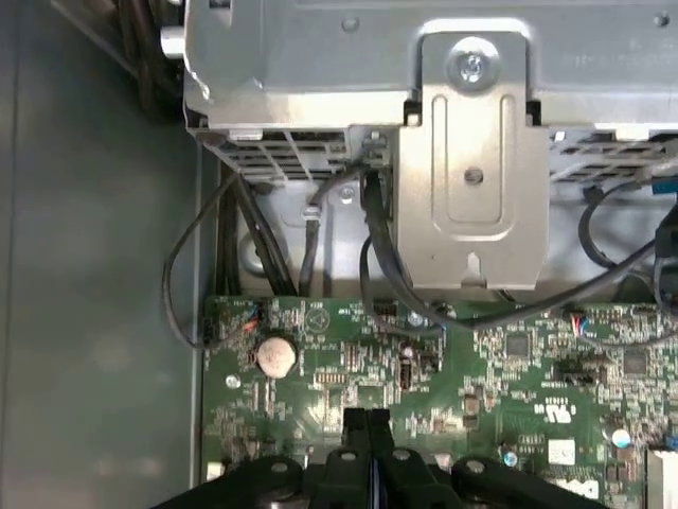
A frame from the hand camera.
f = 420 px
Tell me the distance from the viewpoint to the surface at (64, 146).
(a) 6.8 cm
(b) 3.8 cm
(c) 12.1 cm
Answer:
c
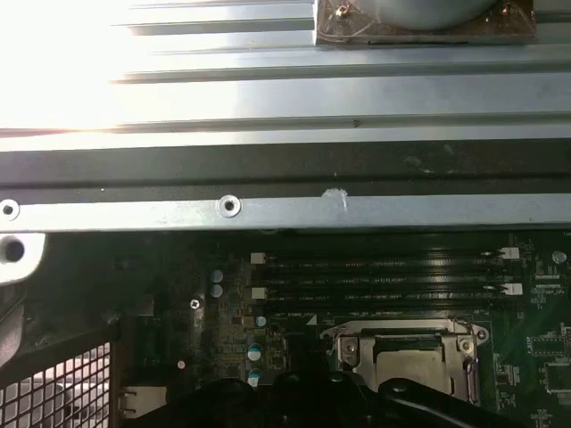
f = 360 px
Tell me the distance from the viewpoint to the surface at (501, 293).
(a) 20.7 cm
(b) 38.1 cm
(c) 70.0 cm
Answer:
a
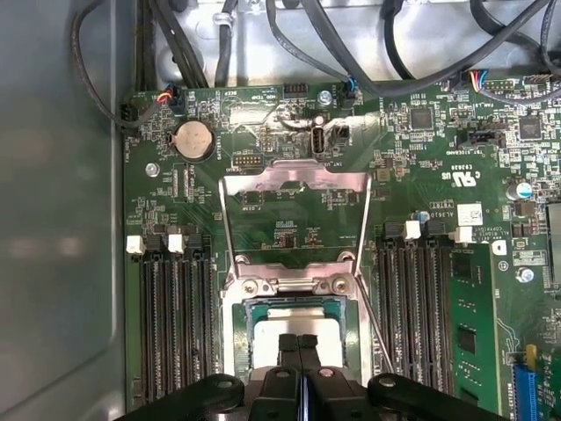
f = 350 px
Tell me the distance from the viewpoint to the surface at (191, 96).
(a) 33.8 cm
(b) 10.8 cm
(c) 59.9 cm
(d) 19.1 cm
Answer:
d
